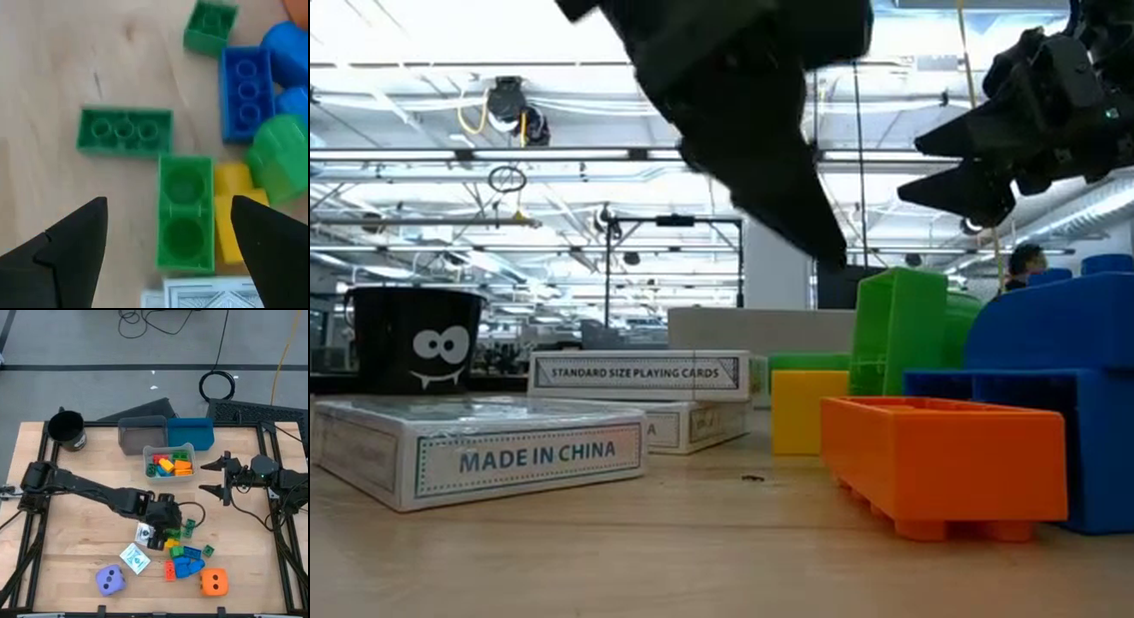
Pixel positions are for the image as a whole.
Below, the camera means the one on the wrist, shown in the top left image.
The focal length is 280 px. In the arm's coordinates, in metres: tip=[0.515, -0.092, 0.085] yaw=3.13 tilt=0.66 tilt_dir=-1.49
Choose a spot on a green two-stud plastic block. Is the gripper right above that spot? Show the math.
Green two-stud plastic block: at (185, 211)
Going straight down, the gripper lands at: (166, 216)
Offset right in the image ≈ 0.011 m
Offset up in the image ≈ 0.002 m
Image right, in the arm's axes = (cos(yaw), sin(yaw)) = (cos(3.13), sin(3.13)) = (-1.000, 0.012)
Image up, in the arm's axes = (-sin(yaw), cos(yaw)) = (-0.012, -1.000)
Move = offset right * image right + offset up * image up = 0.011 * (-1.000, 0.012) + 0.002 * (-0.012, -1.000) = (-0.011, -0.002) m
Goal = tip + move = (0.515, -0.092) + (-0.011, -0.002) = (0.504, -0.094) m
Length of the move = sqrt((-0.011)^2 + (-0.002)^2) = 0.011 m
Lined up (within 0.02 m)? 0.011 < 0.02, so yes
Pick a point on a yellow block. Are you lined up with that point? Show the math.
Yellow block: at (233, 182)
Going straight down, the gripper lands at: (166, 216)
Offset right in the image ≈ 0.041 m
Offset up in the image ≈ 0.019 m
Image right, in the arm's axes = (cos(yaw), sin(yaw)) = (cos(3.13), sin(3.13)) = (-1.000, 0.012)
Image up, in the arm's axes = (-sin(yaw), cos(yaw)) = (-0.012, -1.000)
Move = offset right * image right + offset up * image up = 0.041 * (-1.000, 0.012) + 0.019 * (-0.012, -1.000) = (-0.041, -0.019) m
Goal = tip + move = (0.515, -0.092) + (-0.041, -0.019) = (0.474, -0.111) m
Length of the move = sqrt((-0.041)^2 + (-0.019)^2) = 0.045 m
Lined up (within 0.02 m)? 0.045 >= 0.02, so no
